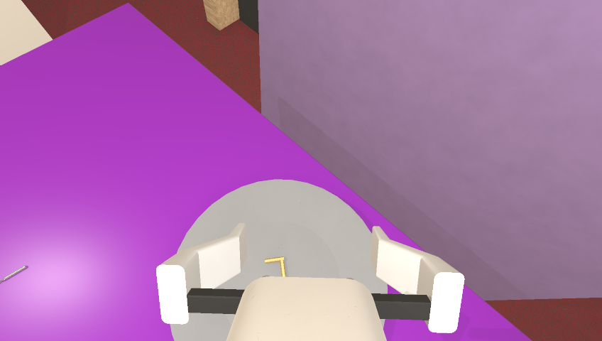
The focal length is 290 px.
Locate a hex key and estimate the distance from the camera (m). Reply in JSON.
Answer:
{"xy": [281, 263], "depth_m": 0.377}

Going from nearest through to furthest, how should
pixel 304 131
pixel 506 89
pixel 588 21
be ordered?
pixel 588 21 → pixel 506 89 → pixel 304 131

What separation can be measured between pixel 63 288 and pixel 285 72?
0.81 m

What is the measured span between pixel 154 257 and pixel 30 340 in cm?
14.5

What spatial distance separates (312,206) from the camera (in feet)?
1.34

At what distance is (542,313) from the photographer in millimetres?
1204

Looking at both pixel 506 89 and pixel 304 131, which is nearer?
pixel 506 89

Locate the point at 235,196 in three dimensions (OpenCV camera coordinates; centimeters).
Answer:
(-8.9, 3.5, 39.7)

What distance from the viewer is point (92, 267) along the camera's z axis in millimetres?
361

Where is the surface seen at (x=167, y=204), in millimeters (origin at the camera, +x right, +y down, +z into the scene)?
(-182, 46, 403)

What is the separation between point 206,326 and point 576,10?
0.63m

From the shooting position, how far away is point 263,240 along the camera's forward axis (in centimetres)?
39.2

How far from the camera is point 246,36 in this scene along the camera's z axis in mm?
1678

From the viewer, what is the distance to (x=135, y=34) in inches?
20.60

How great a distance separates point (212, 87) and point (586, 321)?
1.68 metres

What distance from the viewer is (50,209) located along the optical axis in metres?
0.39

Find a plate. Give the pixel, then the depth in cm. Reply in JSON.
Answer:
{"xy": [287, 232], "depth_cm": 40.0}

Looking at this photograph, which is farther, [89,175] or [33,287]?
[89,175]

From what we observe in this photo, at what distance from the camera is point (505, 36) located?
48.0 centimetres
